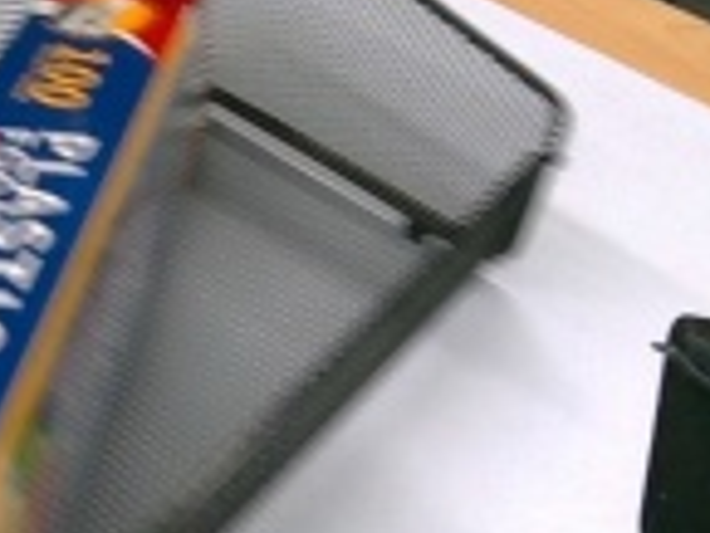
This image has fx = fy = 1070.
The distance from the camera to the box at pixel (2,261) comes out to 22.1 centimeters.
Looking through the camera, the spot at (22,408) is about 19.0 centimeters away.
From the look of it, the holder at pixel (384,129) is 35.4 centimeters from the camera.
